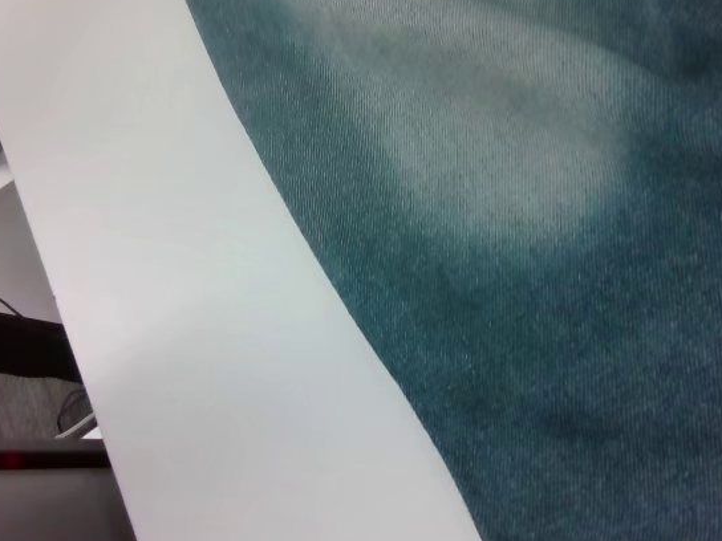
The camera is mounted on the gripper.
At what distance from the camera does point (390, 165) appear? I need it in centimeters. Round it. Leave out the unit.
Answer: 26
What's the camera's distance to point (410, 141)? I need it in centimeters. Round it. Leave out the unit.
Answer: 26
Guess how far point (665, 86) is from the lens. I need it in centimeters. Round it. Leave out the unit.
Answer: 22
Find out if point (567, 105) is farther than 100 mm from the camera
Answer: Yes
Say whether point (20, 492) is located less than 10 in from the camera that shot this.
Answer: No
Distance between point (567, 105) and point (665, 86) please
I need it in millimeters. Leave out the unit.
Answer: 27
